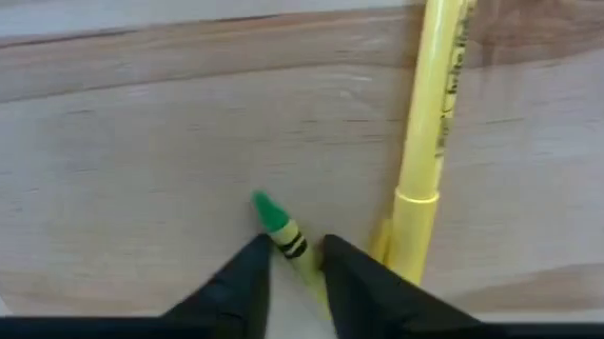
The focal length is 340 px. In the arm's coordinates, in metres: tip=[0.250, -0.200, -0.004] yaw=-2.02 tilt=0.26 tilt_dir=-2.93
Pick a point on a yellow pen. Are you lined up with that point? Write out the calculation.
Yellow pen: pixel (425, 126)
Going straight down, the gripper lands at: (300, 251)
Error right in the picture ≈ 0.025 m
Error up in the picture ≈ 0.044 m
Picture right, in the arm's axes = (cos(yaw), sin(yaw)) = (cos(-2.02), sin(-2.02)) = (-0.434, -0.901)
Picture up, in the arm's axes = (-sin(yaw), cos(yaw)) = (0.901, -0.434)
Move = error right * picture right + error up * picture up = 0.025 * (-0.434, -0.901) + 0.044 * (0.901, -0.434) = (0.029, -0.042) m
Target = tip + move = (0.250, -0.200) + (0.029, -0.042) = (0.279, -0.242) m
Length of the move = sqrt(0.029^2 + (-0.042)^2) = 0.051 m
Lined up (within 0.02 m)? 0.051 >= 0.02, so no
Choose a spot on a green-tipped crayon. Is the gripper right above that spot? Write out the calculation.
Green-tipped crayon: pixel (283, 225)
Going straight down, the gripper lands at: (300, 251)
Error right in the picture ≈ -0.007 m
Error up in the picture ≈ 0.015 m
Picture right, in the arm's axes = (cos(yaw), sin(yaw)) = (cos(-2.02), sin(-2.02)) = (-0.434, -0.901)
Picture up, in the arm's axes = (-sin(yaw), cos(yaw)) = (0.901, -0.434)
Move = error right * picture right + error up * picture up = -0.007 * (-0.434, -0.901) + 0.015 * (0.901, -0.434) = (0.017, 0.000) m
Target = tip + move = (0.250, -0.200) + (0.017, 0.000) = (0.267, -0.200) m
Length of the move = sqrt(0.017^2 + 0.000^2) = 0.017 m
Lined up (within 0.02 m)? 0.017 < 0.02, so yes
